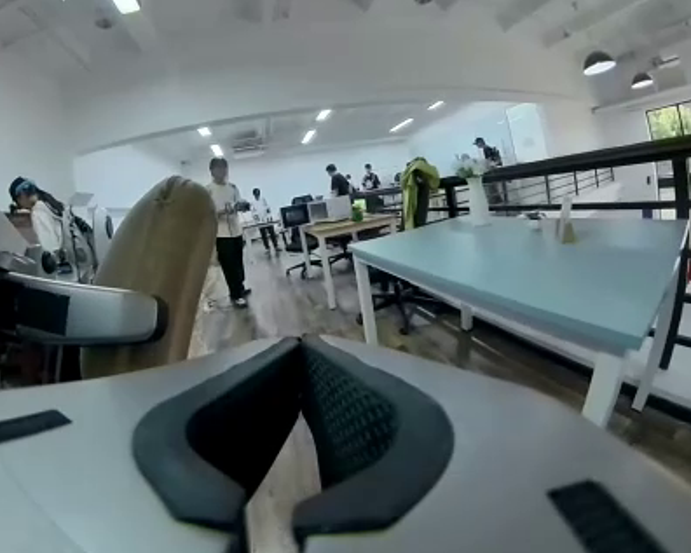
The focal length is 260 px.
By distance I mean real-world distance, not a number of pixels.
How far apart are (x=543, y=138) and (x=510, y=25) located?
217.9 centimetres

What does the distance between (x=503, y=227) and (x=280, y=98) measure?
2.569 meters

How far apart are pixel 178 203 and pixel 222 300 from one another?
314.8 centimetres

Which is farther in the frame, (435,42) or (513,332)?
(435,42)

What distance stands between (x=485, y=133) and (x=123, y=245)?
256.47 inches

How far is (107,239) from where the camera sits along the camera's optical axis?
132.6 cm

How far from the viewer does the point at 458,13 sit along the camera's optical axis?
103.26 inches

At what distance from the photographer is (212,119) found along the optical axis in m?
2.226

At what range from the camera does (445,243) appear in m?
1.069

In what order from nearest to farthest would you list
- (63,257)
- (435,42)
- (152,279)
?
(152,279) → (63,257) → (435,42)

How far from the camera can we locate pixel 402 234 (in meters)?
1.390

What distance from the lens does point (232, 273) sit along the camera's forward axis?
9.209 ft

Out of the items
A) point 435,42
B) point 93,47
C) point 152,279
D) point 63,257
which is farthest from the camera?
point 435,42

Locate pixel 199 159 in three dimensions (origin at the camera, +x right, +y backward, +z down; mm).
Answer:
(-2902, -4390, -2227)

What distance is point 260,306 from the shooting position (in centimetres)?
272.8

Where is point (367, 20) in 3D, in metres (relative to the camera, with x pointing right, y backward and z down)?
(0.420, -2.420, -3.252)

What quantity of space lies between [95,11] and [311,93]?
244.7 cm

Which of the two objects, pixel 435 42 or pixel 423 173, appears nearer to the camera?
pixel 423 173

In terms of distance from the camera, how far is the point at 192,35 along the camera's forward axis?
1.864 meters

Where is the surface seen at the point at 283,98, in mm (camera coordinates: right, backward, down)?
(-650, -2396, -1929)

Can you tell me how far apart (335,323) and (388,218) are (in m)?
1.045

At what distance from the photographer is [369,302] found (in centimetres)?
141.9

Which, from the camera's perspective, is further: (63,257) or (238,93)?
(238,93)
